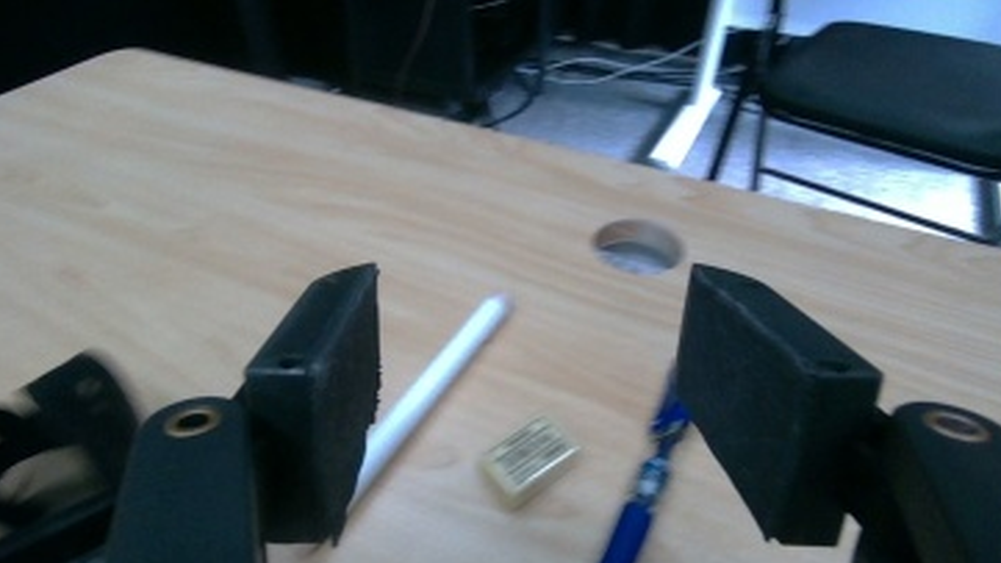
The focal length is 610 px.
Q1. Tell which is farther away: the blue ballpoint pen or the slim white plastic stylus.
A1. slim white plastic stylus

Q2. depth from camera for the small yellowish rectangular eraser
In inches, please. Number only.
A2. 8.9

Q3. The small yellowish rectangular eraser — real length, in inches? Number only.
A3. 1.3

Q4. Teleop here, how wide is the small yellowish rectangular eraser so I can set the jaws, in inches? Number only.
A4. 0.9

